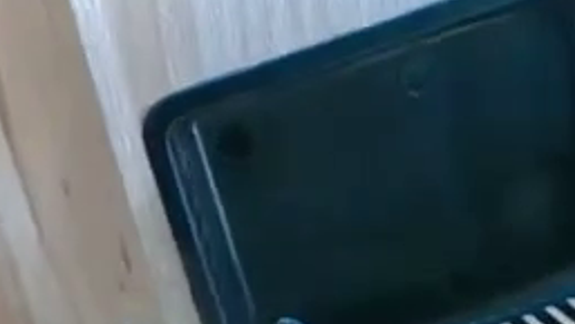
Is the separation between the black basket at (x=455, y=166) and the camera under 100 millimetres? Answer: no
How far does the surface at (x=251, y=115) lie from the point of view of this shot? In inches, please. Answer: 7.6 inches
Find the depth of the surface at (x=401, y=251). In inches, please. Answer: 8.7 inches
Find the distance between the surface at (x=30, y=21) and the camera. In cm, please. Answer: 21.7 centimetres
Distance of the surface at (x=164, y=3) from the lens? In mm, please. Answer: 185 millimetres
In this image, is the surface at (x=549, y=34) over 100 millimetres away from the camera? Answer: yes
